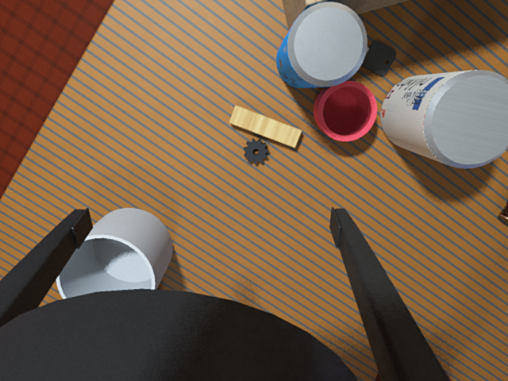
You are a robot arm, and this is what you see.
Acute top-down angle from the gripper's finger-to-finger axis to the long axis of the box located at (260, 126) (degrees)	21
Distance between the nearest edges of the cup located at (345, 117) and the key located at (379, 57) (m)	0.02
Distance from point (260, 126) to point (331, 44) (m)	0.14
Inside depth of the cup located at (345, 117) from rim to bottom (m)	0.04
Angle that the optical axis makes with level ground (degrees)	75
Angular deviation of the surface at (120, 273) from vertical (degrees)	90
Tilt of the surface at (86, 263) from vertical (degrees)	0
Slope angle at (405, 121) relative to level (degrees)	90
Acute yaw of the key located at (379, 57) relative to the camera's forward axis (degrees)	63
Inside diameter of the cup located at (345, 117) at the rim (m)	0.04
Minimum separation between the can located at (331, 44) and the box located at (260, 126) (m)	0.04
